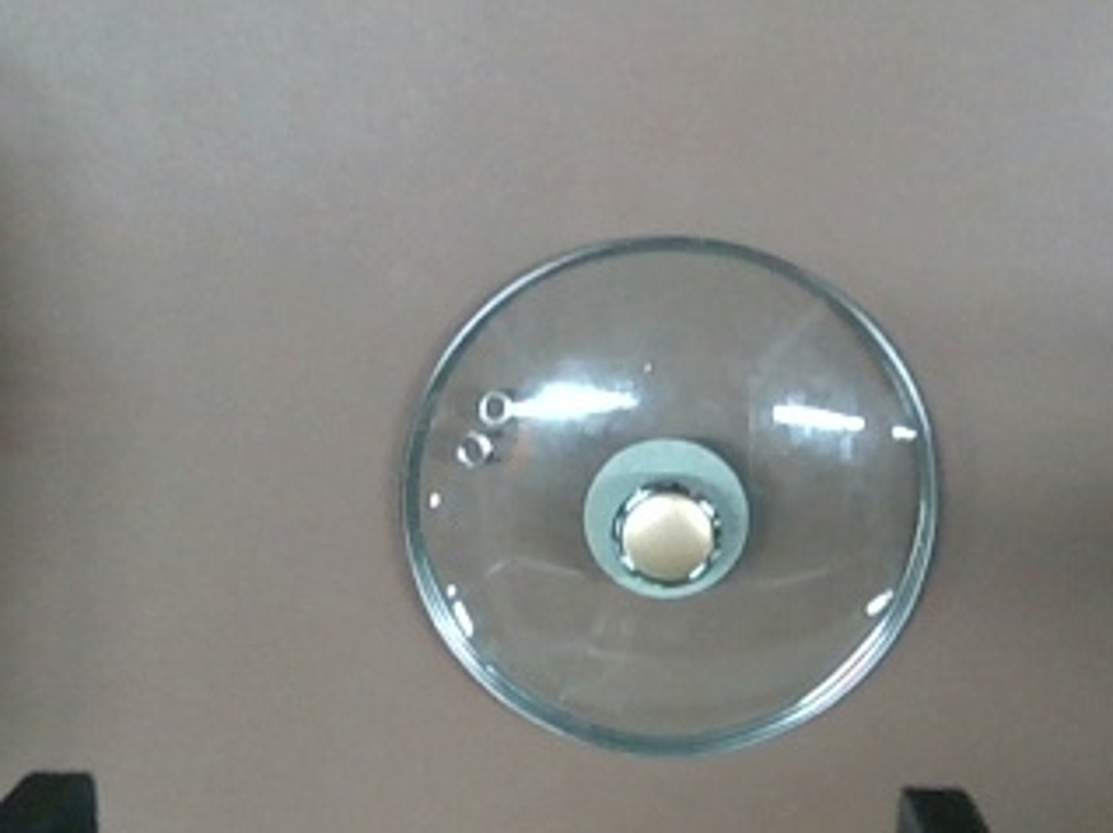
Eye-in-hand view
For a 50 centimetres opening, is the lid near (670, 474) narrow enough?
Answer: yep
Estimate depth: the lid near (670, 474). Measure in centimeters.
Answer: 58.1 centimetres
